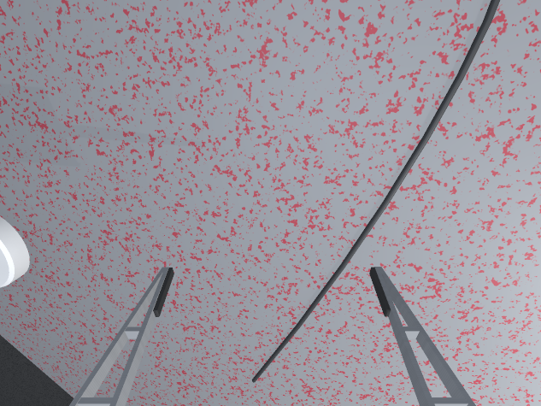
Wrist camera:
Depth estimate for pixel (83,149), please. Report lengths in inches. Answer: 9.9 inches
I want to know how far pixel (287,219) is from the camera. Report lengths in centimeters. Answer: 24.1 centimeters
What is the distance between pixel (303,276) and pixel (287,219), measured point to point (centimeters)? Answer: 5.7 centimeters
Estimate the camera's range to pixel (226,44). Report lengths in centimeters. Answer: 19.8 centimeters
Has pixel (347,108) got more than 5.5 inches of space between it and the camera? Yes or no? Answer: yes
